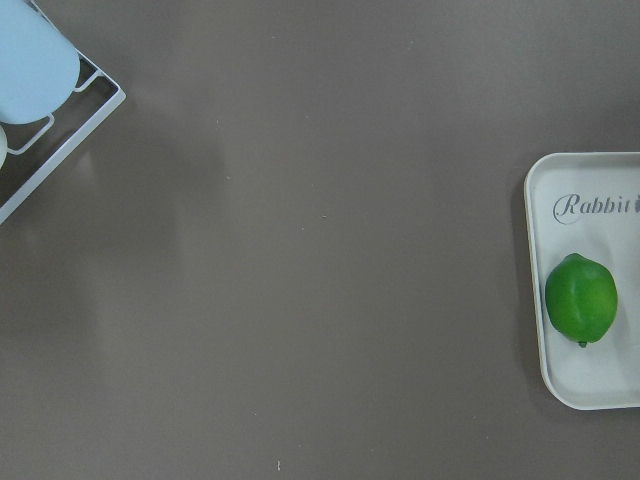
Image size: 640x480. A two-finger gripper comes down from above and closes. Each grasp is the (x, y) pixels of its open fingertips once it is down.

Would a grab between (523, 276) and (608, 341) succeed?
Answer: Yes

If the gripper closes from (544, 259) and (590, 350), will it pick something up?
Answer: Yes

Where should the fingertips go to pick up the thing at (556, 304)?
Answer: [[535, 259], [605, 342]]

